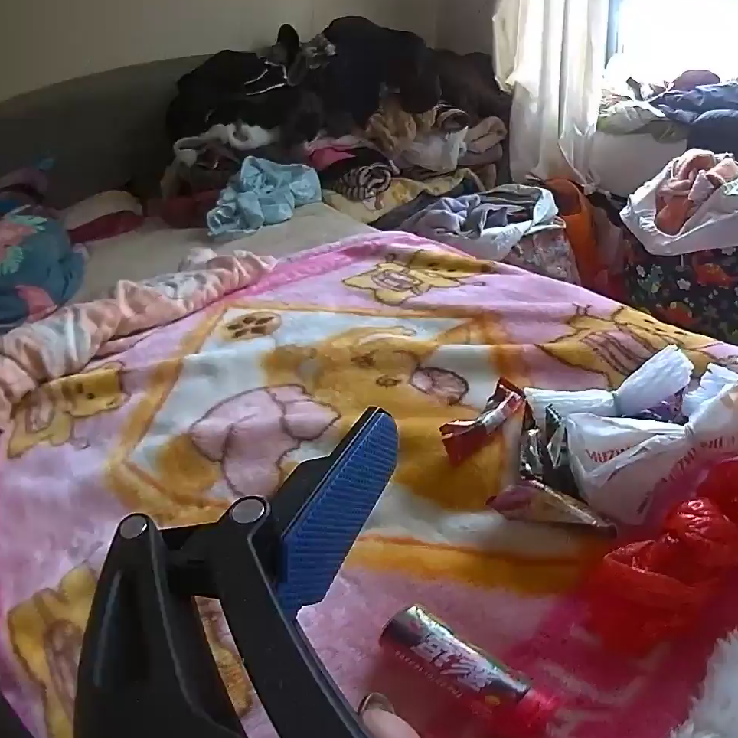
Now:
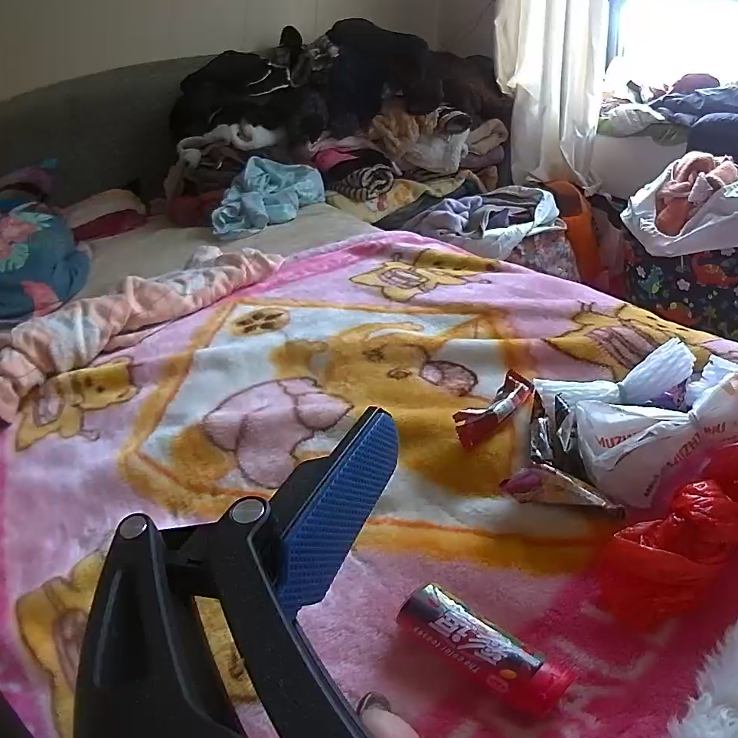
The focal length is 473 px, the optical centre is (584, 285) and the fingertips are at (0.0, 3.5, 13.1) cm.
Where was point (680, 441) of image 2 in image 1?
[675, 456]
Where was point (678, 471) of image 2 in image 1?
[673, 488]
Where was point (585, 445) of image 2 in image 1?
[576, 460]
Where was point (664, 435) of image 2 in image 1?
[658, 450]
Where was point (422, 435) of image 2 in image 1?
[409, 448]
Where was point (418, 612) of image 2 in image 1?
[399, 635]
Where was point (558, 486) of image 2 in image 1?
[547, 504]
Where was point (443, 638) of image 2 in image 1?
[425, 663]
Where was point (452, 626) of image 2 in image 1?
[435, 651]
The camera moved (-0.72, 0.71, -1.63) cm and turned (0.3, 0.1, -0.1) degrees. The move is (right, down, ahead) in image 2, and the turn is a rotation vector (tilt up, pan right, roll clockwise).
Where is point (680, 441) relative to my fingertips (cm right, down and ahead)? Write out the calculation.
Same point in image 1: (675, 456)
Lens distortion: too large to triangulate
Depth by eye ≈ 30.4 cm
Right of the camera ≈ 6.5 cm
Down from the camera ≈ 10.6 cm
Offset = (right, down, depth) - fingertips = (6.5, 10.6, 30.4) - (0.0, 3.5, 13.1) = (6.5, 7.1, 17.3) cm
Would closing now pinch that exact spot? no
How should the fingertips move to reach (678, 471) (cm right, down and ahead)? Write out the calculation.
Same point in image 1: (673, 488)
Lens distortion: too large to triangulate
Depth by eye ≈ 29.9 cm
Right of the camera ≈ 6.4 cm
Down from the camera ≈ 12.6 cm
Offset = (right, down, depth) - fingertips = (6.4, 12.6, 29.9) - (0.0, 3.5, 13.1) = (6.4, 9.1, 16.8) cm
Would closing now pinch that exact spot? no
